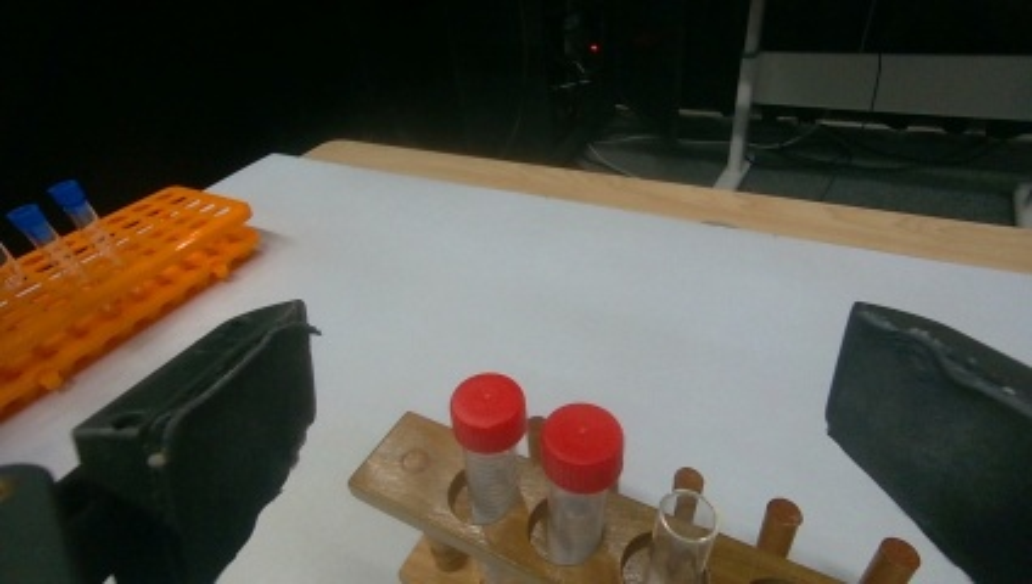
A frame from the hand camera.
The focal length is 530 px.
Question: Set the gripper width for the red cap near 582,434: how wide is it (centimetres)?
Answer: 1.9

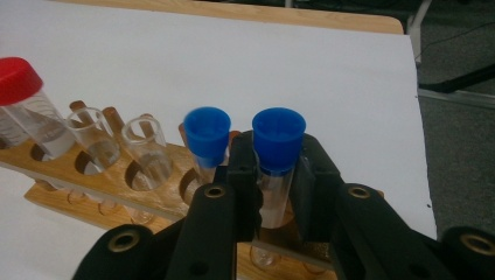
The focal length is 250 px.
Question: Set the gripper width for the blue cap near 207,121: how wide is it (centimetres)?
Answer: 1.2

